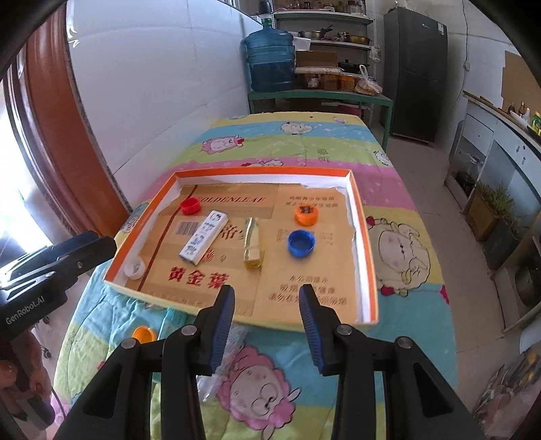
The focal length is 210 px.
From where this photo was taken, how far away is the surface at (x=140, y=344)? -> Maybe 2.5 in.
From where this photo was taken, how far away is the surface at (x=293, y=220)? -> Maybe 10.4 in.
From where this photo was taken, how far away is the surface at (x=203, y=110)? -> Maybe 22.3 in.
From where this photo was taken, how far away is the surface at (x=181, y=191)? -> Maybe 13.7 in.
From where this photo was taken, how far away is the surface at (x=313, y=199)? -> Maybe 11.6 in.
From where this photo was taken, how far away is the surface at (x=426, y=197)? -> Maybe 41.4 in.
